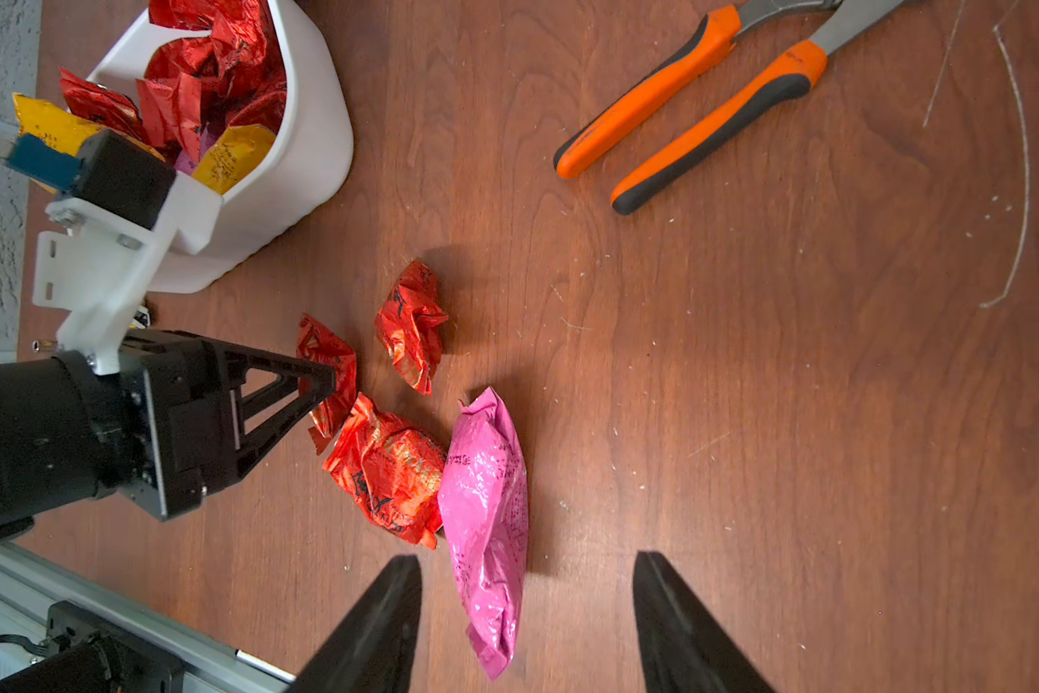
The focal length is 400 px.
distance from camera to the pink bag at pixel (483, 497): 20.5 cm
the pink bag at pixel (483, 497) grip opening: 4.6 cm
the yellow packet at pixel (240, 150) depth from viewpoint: 25.0 cm
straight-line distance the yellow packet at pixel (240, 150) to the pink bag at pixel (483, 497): 24.7 cm
